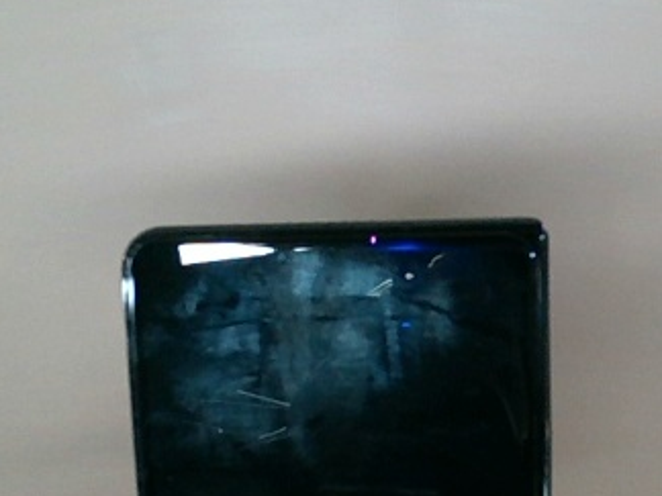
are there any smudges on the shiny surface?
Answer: yes, there are cloudy smudges on it.
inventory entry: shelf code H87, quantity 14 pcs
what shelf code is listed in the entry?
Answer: the shelf code is H87.
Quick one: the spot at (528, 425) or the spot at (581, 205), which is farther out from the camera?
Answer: I think the spot at (581, 205).
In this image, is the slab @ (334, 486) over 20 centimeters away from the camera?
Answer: No.
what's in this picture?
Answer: a glossy black phone-like device with rounded edges, smudged and reflecting light, in front of a plain pale surface.
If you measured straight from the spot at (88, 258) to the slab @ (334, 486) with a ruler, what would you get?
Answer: Best guess: 19.4 centimeters.
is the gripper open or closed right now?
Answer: can't tell, no gripper in view
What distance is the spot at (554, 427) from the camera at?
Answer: 29.7 centimeters, roughly.
